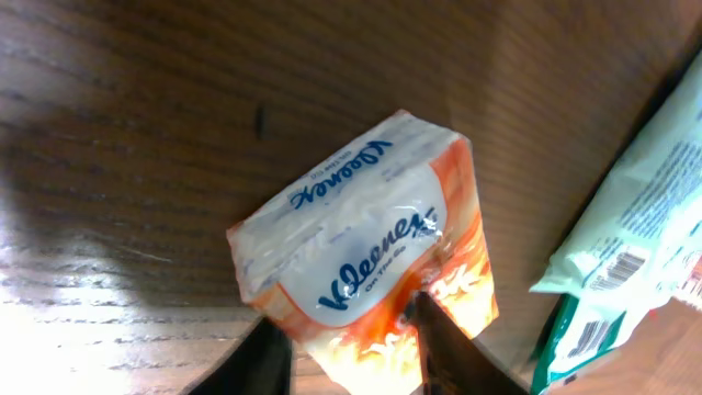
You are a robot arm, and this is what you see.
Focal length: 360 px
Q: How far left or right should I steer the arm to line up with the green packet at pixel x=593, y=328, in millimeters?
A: right 147
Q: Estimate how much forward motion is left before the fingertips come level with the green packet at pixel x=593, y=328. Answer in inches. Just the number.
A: 3.5
